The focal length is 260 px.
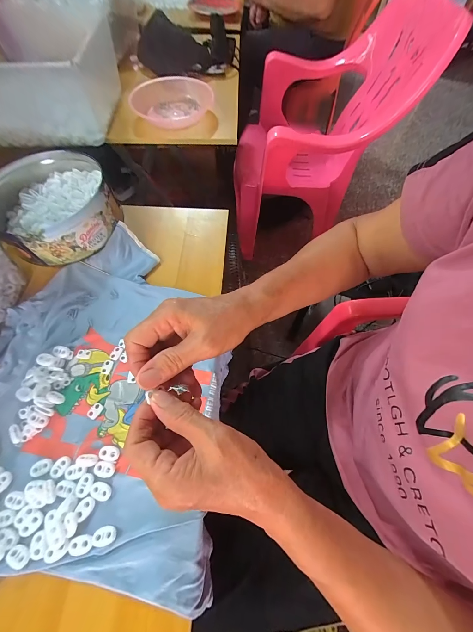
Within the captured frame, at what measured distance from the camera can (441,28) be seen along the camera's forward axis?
0.575m

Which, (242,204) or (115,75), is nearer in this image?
(115,75)

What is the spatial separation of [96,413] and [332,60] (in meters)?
1.158

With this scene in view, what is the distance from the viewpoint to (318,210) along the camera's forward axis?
94.1 centimetres

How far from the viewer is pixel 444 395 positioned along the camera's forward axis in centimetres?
18.6

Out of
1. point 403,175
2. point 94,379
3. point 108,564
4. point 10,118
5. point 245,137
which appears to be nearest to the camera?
point 108,564

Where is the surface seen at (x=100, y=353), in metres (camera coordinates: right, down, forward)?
(-0.186, 0.051, 0.356)

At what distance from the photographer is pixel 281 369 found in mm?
499

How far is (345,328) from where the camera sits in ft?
1.613

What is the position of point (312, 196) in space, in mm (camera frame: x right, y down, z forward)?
(259, -407, 884)

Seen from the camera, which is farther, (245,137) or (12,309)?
(245,137)

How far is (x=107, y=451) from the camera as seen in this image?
29.7cm

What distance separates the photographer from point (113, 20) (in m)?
0.756

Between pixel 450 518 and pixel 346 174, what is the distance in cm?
88.9

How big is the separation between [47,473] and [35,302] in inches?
9.08

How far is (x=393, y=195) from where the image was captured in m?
1.257

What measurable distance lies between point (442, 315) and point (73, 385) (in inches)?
15.79

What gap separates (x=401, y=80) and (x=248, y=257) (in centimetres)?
65.8

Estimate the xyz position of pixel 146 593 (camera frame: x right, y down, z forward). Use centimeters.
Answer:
(-8.4, 26.0, 24.3)

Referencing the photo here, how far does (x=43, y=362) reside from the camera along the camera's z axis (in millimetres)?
334

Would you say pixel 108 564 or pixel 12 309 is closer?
pixel 108 564

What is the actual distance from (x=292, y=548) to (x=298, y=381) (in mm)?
312

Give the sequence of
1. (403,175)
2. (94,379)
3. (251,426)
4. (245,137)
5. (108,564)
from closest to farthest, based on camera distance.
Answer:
1. (108,564)
2. (94,379)
3. (251,426)
4. (245,137)
5. (403,175)
